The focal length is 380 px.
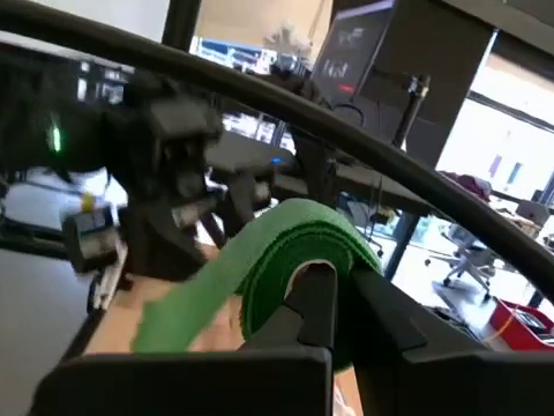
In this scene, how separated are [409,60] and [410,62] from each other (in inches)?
0.91

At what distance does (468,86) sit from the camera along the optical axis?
11.050 ft

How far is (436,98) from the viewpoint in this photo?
338.3 cm

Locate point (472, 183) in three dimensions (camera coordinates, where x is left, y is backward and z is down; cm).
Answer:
(-128.2, -234.3, -16.3)

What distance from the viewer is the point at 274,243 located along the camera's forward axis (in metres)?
0.096

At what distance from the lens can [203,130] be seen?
0.303m

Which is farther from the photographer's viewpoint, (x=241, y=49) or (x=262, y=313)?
(x=241, y=49)

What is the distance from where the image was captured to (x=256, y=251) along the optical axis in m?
0.101

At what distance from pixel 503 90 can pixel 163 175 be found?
4.094 meters

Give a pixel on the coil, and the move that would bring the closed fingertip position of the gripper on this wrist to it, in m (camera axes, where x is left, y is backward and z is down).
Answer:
(298, 250), offset (0.013, 0.012, -0.008)

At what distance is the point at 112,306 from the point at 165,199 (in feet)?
1.214

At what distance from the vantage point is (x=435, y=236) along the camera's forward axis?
3.555 meters

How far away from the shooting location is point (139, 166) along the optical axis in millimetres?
305

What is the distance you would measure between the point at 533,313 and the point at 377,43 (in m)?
2.770

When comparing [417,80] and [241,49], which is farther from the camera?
[241,49]

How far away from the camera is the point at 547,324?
8.709 feet

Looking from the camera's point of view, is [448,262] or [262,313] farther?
[448,262]

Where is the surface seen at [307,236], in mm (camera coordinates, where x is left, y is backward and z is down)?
(-8, -97, 7)
